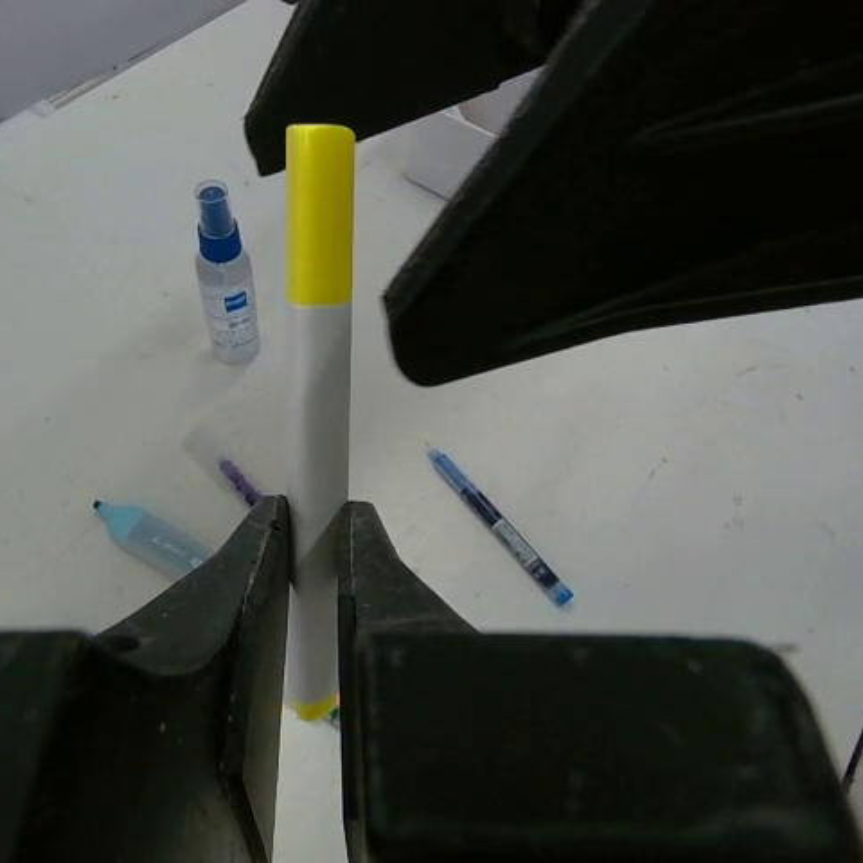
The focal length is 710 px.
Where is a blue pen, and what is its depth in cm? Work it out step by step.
Position in the image: (484, 507)
Opposite edges: (429, 447), (567, 602)
Span in pixels = √((567 − 429)² + (602 − 447)²) = 208 px
Real span ≈ 11.8 cm
Distance = focal length × real span ÷ span in pixels = 710 × 11.8 ÷ 208 = 40.3 cm
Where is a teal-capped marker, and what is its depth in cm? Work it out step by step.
Position in the image: (164, 547)
Opposite edges: (133, 556), (159, 518)
Span in pixels = √((159 − 133)² + (556 − 518)²) = 46 px
Real span ≈ 2.5 cm
Distance = focal length × real span ÷ span in pixels = 710 × 2.5 ÷ 46 = 38.6 cm
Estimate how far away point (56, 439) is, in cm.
42.9
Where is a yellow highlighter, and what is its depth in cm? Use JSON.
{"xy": [319, 151], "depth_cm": 11.9}
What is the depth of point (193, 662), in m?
0.066
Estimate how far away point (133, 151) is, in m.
0.560
